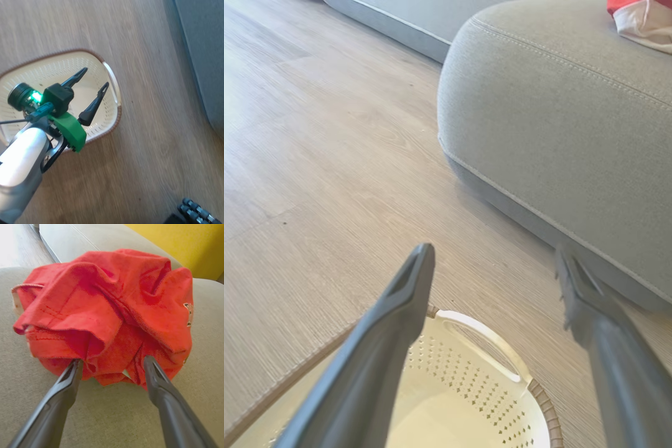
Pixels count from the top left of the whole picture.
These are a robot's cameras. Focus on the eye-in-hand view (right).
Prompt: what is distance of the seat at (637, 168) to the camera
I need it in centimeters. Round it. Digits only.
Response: 34

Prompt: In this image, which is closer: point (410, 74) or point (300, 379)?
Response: point (300, 379)

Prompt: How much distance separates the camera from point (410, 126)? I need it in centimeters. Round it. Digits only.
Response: 84

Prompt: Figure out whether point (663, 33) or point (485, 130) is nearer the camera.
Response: point (663, 33)

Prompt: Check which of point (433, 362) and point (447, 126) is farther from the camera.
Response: point (447, 126)

